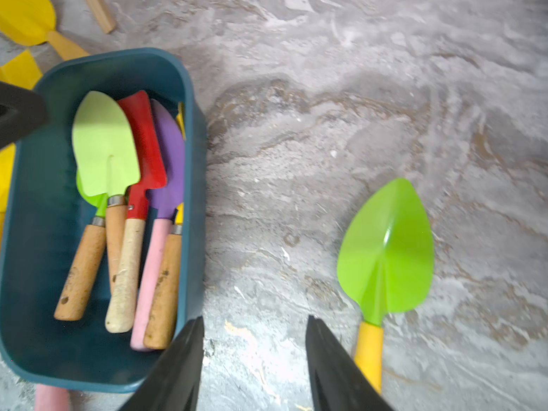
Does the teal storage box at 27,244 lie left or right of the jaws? left
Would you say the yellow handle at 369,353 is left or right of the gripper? right
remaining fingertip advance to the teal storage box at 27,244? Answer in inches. 4.1
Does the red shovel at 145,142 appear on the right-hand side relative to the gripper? no
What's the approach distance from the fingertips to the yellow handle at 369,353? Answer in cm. 4.9
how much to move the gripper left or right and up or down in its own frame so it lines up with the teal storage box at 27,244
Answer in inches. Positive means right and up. -8.0, -1.6
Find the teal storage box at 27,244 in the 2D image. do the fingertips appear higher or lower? lower
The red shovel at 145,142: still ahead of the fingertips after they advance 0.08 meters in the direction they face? yes
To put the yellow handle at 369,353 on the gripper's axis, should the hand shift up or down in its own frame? down
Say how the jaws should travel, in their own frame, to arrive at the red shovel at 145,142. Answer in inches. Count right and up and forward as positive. -4.4, 1.1, 6.6
